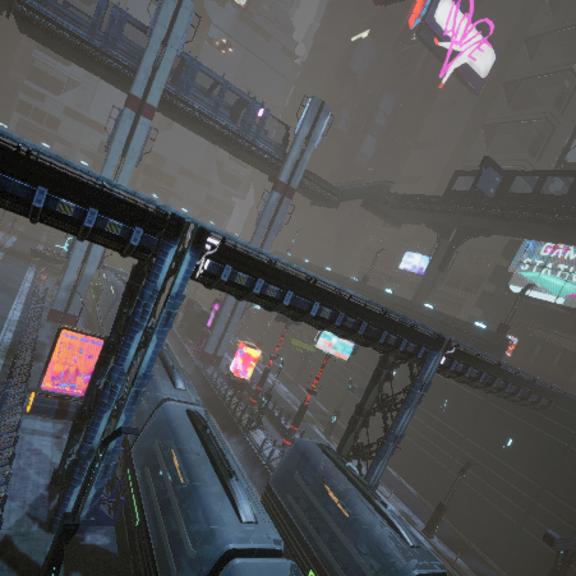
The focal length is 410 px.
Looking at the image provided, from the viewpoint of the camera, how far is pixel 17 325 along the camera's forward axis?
29457mm

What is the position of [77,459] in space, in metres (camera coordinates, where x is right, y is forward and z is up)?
(-7.30, 13.26, -5.94)

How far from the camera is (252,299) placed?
15236mm

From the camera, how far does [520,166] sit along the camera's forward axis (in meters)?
54.4

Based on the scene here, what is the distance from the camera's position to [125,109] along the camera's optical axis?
3223cm

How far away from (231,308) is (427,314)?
728 inches

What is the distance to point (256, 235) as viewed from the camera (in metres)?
39.6

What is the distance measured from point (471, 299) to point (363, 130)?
41730mm

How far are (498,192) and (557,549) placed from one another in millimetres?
27359

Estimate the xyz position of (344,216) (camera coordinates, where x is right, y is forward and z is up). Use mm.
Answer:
(10391, 79730, 13051)

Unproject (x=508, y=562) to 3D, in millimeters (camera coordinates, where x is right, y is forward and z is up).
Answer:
(14196, 25400, -17784)

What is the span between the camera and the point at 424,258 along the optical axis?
60243 mm

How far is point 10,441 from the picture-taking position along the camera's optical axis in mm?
15614

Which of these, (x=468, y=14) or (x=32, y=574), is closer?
(x=32, y=574)

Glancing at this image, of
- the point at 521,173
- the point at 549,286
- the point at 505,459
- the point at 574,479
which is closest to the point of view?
the point at 574,479

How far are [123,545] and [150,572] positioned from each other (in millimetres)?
4428

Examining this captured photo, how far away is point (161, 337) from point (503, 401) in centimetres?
2608

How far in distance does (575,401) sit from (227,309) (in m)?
28.2

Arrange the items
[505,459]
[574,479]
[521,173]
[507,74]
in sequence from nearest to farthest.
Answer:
[574,479] < [505,459] < [521,173] < [507,74]

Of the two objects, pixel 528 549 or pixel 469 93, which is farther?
pixel 469 93

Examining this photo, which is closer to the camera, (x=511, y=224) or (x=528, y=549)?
(x=528, y=549)

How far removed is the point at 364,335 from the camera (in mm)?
18053

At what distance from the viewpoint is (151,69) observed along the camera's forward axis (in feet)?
107
